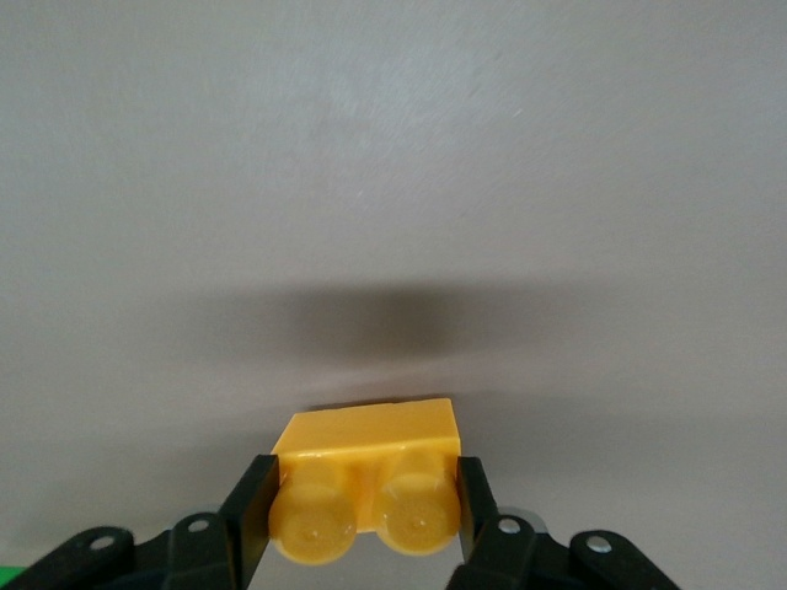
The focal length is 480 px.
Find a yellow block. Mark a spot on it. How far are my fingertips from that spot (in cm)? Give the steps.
Where the fingertips would meet: at (367, 480), depth ~ 16.4 cm
Yellow block: at (364, 467), depth ~ 15.3 cm
Forward = object depth - fingertip depth = 15.3 - 16.4 = -1.1 cm
Right of the fingertips ~ 0.0 cm
Down from the fingertips ~ -0.9 cm
Total distance = sqrt(forward**2 + right**2 + down**2) = sqrt((-1.1)**2 + 0.0**2 + (-0.9)**2) = 1.4 cm
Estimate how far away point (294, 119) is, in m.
0.18
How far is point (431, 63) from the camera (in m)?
0.18
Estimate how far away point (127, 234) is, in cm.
18.8
